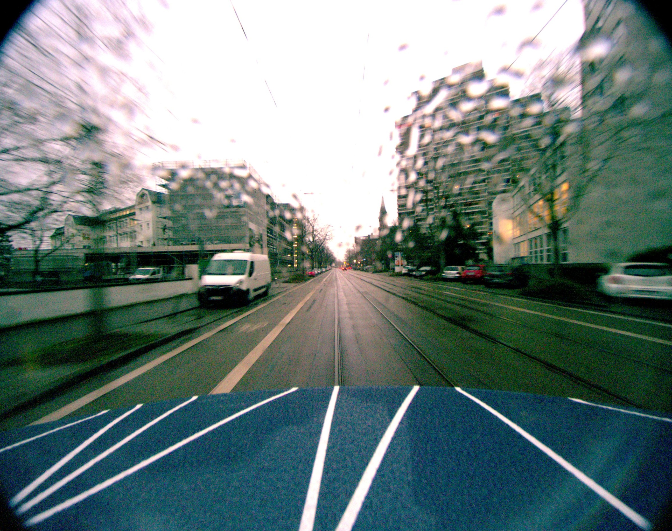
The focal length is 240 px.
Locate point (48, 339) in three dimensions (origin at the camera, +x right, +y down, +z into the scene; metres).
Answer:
(-7.30, 1.79, 5.97)

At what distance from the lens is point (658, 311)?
7.65 metres

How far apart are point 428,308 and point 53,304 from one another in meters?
12.5

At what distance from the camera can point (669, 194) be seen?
15917mm

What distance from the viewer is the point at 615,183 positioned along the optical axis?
55.9ft

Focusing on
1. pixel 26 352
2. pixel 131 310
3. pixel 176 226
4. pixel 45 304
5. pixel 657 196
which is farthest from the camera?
pixel 176 226

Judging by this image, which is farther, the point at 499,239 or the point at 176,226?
the point at 176,226

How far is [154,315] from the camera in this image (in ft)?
28.6

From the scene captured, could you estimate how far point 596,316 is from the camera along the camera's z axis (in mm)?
7337

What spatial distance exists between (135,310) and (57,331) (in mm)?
2420

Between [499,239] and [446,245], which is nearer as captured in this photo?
[446,245]

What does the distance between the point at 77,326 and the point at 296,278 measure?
76.0 feet

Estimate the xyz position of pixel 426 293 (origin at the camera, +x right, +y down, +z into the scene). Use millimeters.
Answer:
(5122, 1455, 13481)

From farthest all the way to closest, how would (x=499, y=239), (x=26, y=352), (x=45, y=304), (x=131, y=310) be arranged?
(x=499, y=239), (x=131, y=310), (x=45, y=304), (x=26, y=352)

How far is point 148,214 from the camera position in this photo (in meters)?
52.9

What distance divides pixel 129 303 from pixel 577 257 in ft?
93.3

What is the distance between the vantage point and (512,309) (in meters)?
8.44

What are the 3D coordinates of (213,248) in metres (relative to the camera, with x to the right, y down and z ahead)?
(-21.06, -3.38, 40.16)

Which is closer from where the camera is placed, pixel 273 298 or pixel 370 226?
pixel 273 298

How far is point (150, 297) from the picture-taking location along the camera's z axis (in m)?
11.2

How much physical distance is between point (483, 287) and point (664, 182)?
14.0m

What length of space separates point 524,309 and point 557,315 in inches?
43.1

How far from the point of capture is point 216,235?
148 ft
